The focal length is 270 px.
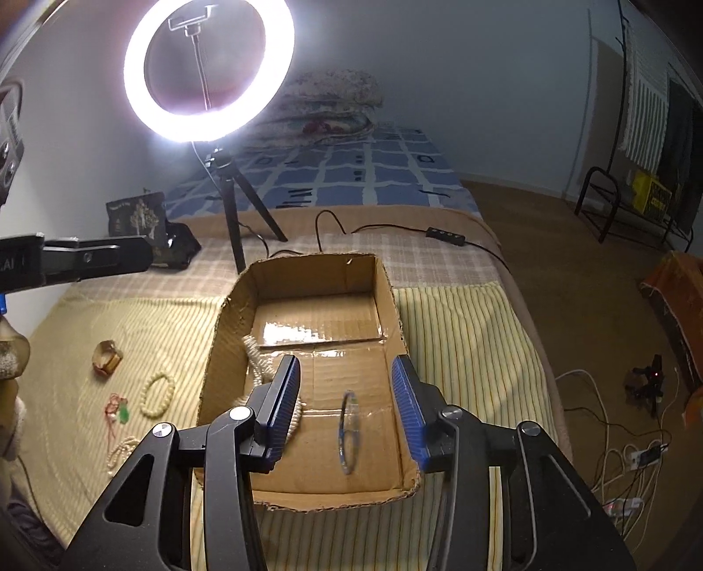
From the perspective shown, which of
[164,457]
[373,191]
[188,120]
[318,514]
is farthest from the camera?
[373,191]

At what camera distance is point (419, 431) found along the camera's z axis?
7.3 cm

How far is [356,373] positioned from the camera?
0.27 meters

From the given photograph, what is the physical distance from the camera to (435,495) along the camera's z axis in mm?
180

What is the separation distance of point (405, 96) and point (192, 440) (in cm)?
162.6

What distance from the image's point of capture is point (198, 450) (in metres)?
0.06

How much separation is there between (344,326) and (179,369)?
0.717 ft

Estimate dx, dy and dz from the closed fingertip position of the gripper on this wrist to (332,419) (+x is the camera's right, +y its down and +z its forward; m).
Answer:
(-0.013, 0.085, 0.109)

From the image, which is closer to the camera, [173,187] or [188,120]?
[188,120]

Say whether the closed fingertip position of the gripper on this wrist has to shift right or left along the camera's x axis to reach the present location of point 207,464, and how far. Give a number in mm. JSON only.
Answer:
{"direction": "left", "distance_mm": 38}

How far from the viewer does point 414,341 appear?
0.30 m

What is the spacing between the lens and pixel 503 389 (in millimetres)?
242

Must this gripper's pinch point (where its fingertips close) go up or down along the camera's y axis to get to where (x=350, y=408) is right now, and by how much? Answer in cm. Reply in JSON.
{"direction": "down", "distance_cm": 7.6}

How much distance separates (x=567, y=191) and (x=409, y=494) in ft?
7.07

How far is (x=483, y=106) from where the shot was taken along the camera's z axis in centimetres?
113.8

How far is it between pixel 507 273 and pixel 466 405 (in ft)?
0.85

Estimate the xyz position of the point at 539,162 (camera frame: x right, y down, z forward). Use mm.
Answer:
(1276, -855, 1293)

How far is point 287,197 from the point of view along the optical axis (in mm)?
636

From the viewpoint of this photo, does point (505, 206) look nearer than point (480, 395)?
No

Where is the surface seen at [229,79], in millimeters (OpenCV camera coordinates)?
(-149, -272, 241)

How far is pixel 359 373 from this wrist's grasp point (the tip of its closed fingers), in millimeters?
153

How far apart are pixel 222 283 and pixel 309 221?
8.18 inches

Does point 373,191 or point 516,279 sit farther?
point 516,279

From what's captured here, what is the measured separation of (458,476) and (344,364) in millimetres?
235

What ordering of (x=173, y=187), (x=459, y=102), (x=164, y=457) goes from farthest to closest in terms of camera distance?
(x=459, y=102), (x=173, y=187), (x=164, y=457)

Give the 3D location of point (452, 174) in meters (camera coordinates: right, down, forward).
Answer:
(0.333, -0.366, 0.738)

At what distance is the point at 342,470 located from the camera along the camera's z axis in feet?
0.66
